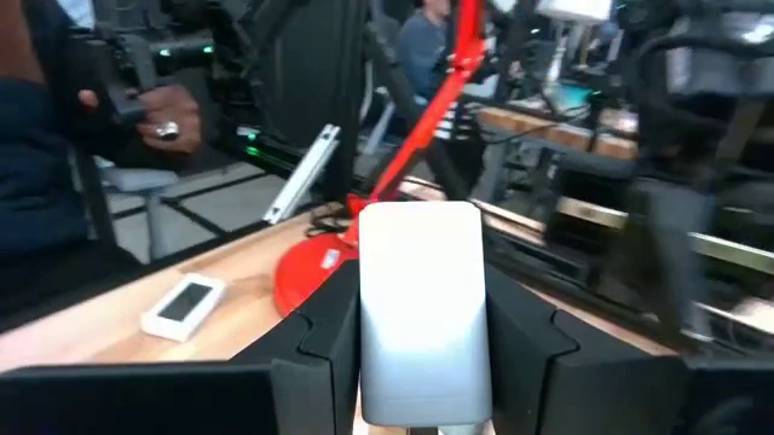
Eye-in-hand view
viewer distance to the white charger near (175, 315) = 30.5 centimeters.
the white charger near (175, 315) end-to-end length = 6.3 centimeters.
